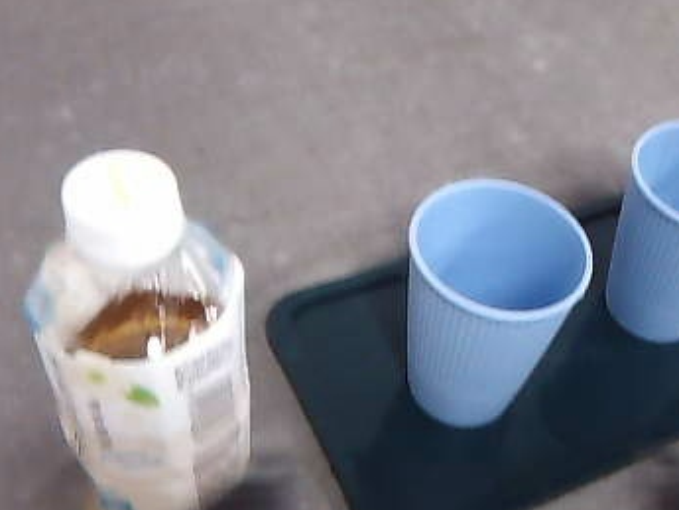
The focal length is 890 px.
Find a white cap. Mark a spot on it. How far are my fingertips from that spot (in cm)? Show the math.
Where the fingertips would meet: at (476, 473), depth ≈ 12.3 cm
White cap: at (121, 197), depth ≈ 27.3 cm
Ahead = object depth - fingertip depth = 27.3 - 12.3 = 15.0 cm
Right of the fingertips ≈ -10.7 cm
Down from the fingertips ≈ -4.8 cm
Distance = √(ahead² + right² + down²) = √(15.0² + (-10.7)² + (-4.8)²) = 19.0 cm
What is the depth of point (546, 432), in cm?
46.4
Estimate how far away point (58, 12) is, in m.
0.63
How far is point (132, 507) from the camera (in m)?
0.33
